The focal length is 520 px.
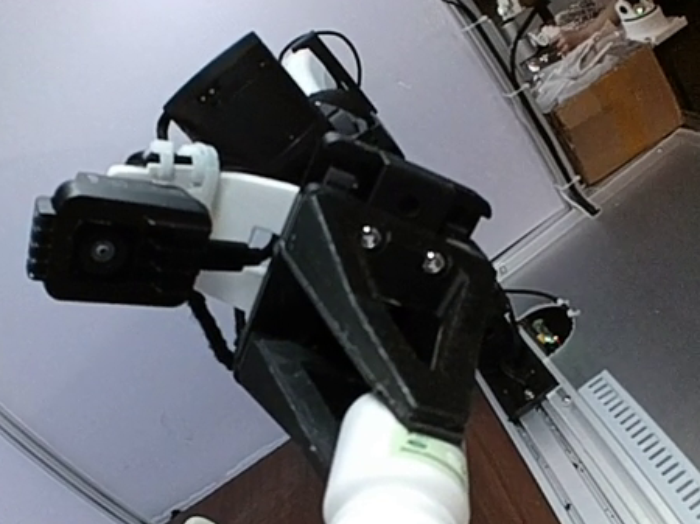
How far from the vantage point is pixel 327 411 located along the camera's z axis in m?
0.142

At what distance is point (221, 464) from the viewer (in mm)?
897

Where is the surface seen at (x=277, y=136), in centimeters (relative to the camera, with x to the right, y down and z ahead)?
(-3.2, -5.6, 22.5)

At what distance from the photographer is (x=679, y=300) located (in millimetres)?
510

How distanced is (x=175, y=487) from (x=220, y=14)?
828 mm

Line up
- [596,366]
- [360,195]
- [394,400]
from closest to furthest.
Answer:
[394,400], [360,195], [596,366]

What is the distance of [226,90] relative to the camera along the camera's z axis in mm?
214

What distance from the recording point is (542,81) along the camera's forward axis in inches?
28.99

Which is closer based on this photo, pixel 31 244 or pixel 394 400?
pixel 394 400

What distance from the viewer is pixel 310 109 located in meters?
0.231

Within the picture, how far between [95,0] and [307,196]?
67.2 cm

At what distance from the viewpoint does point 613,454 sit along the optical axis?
0.429m

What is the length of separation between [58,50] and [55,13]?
0.184 feet

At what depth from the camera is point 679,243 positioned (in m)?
0.575

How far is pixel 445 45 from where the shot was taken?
2.269 feet

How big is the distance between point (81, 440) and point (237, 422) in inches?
12.26

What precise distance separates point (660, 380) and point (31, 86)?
0.880 m

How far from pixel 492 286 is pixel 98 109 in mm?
687

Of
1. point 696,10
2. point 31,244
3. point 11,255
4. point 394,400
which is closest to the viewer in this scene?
point 394,400

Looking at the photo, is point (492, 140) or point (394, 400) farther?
point (492, 140)

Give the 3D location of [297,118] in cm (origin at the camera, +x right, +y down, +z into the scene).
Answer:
(-2.3, -6.4, 22.7)

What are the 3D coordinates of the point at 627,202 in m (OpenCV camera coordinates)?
(0.413, -0.097, 0.707)

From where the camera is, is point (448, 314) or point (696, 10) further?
point (696, 10)
